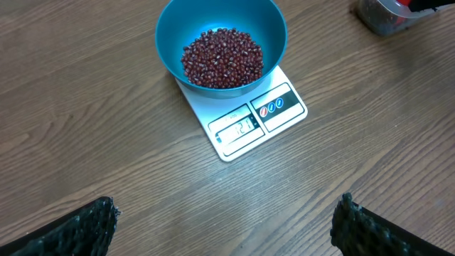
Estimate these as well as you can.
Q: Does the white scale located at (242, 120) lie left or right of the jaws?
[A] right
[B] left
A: [A]
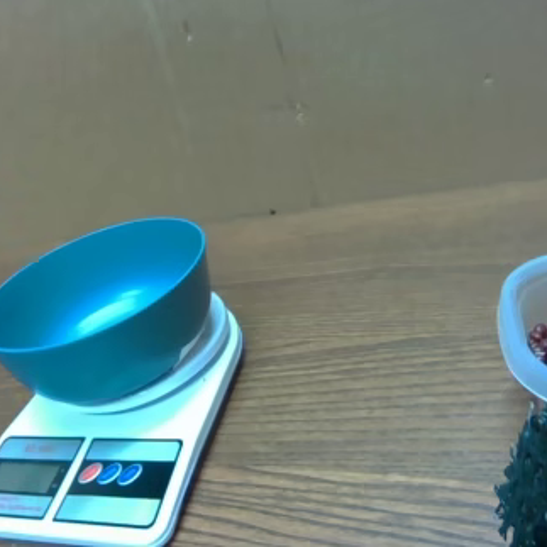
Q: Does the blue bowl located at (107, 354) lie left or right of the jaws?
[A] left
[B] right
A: [A]
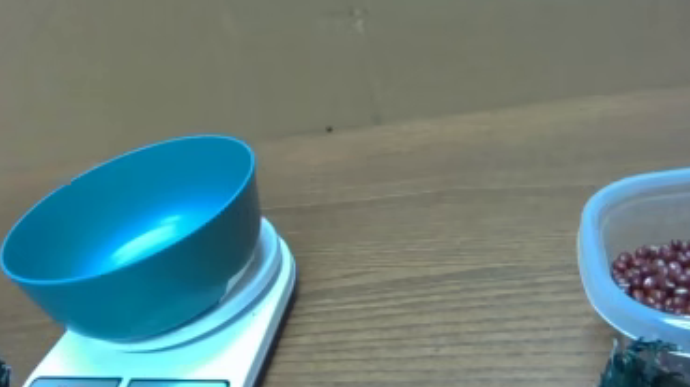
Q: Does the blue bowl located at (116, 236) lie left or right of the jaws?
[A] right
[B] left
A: [B]
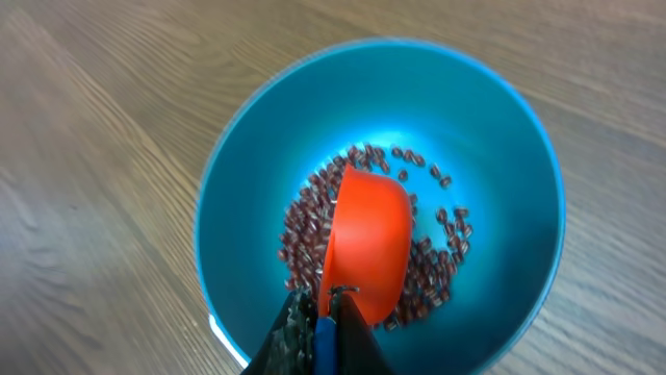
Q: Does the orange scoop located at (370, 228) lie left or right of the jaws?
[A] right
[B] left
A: [A]
